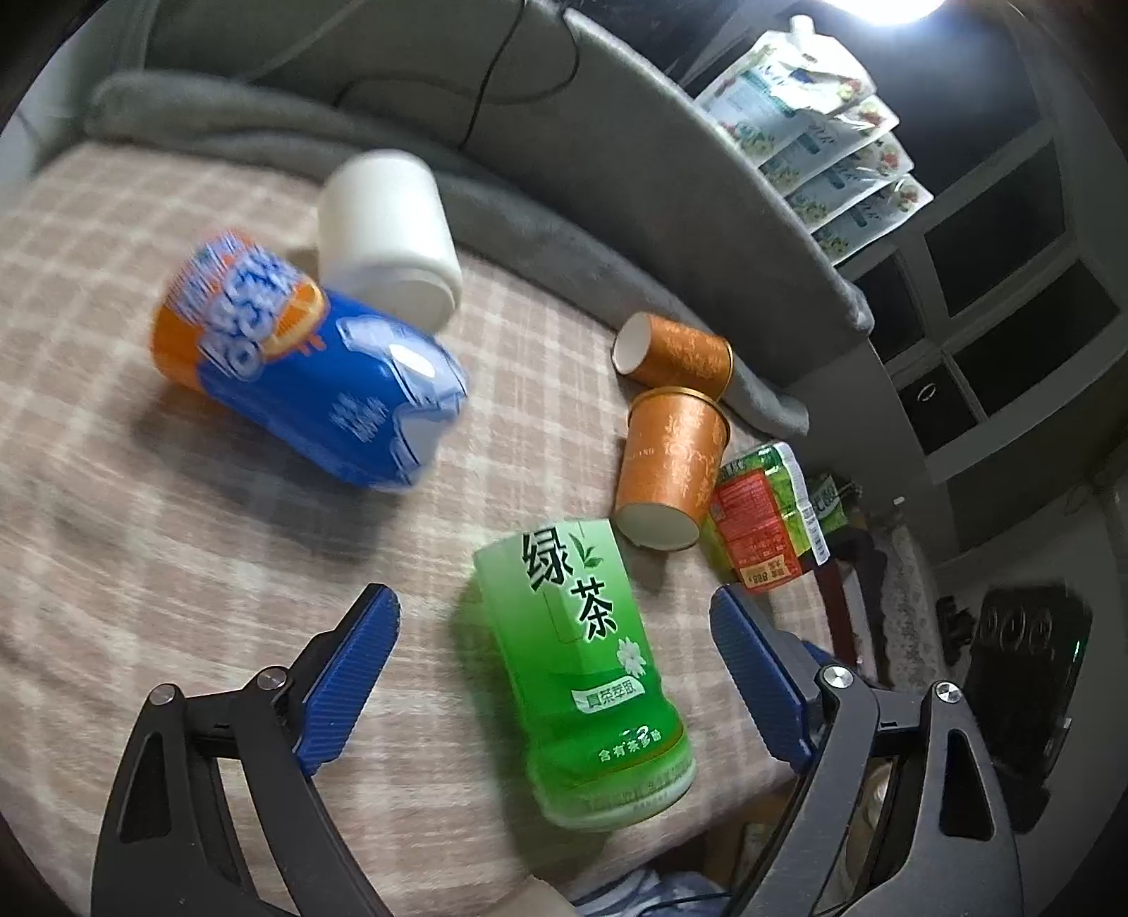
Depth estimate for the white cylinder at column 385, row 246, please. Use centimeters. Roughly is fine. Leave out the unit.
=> 16
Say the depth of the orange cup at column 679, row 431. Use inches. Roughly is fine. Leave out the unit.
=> 10
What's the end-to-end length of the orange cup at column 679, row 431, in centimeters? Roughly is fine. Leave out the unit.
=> 10
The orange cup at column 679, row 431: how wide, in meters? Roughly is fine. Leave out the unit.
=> 0.06
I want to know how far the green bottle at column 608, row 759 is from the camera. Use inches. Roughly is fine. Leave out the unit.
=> 5
